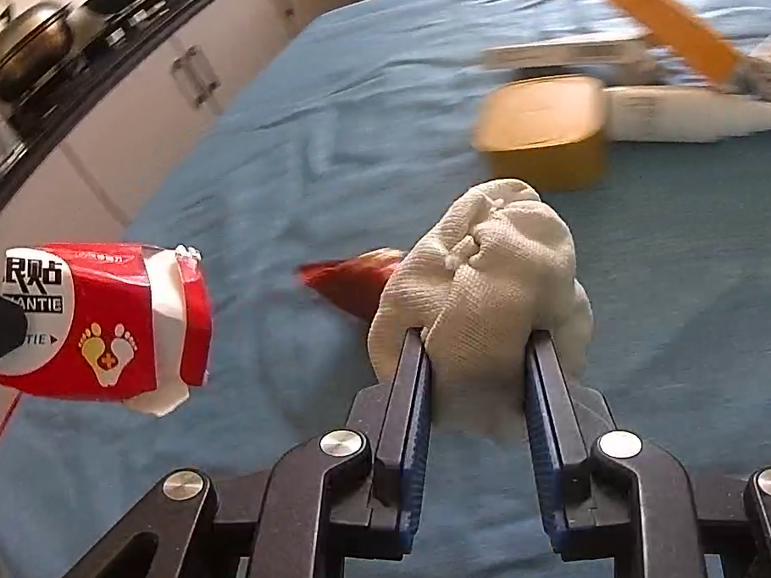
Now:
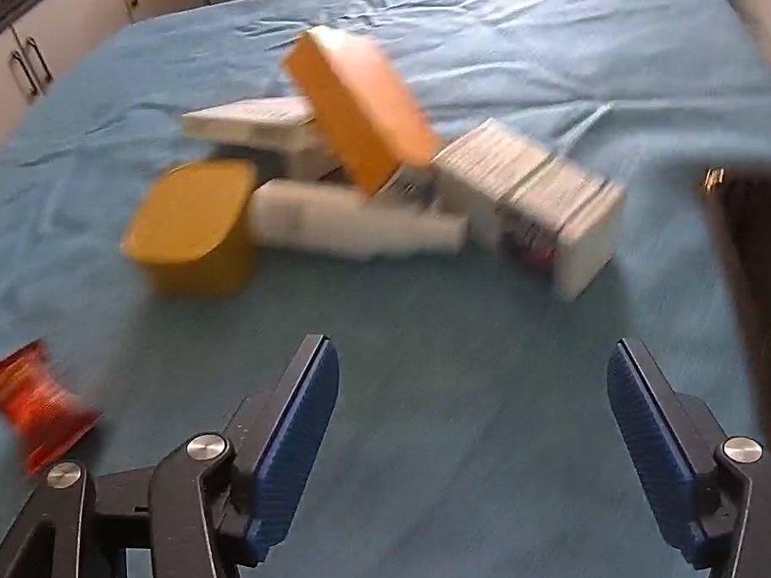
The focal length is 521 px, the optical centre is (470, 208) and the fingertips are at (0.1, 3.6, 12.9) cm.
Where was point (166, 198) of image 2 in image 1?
[508, 106]
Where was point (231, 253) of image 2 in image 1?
[593, 143]
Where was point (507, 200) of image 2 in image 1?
out of view
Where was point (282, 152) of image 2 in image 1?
[600, 72]
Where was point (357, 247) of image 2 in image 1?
[706, 131]
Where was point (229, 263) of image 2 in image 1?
[591, 152]
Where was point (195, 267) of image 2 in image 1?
[562, 156]
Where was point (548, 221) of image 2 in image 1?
out of view
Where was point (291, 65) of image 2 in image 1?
out of view
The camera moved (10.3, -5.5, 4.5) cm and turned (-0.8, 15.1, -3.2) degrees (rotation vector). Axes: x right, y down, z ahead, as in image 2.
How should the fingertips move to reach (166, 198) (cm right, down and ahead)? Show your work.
In image 1: (508, 106)
Lens distortion: too large to triangulate
Depth ≈ 23.1 cm
Right of the camera ≈ -15.4 cm
Down from the camera ≈ -0.5 cm
Offset = (right, down, depth) − fingertips = (-15.4, -0.5, 23.1) − (0.1, 3.6, 12.9) = (-15.5, -4.1, 10.2) cm
Between the fingers? no
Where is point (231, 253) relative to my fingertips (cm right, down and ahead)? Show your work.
In image 1: (593, 143)
Lens distortion: too large to triangulate
Depth ≈ 21.6 cm
Right of the camera ≈ -10.7 cm
Down from the camera ≈ 2.0 cm
Offset = (right, down, depth) − fingertips = (-10.7, 2.0, 21.6) − (0.1, 3.6, 12.9) = (-10.8, -1.6, 8.7) cm
Between the fingers? no
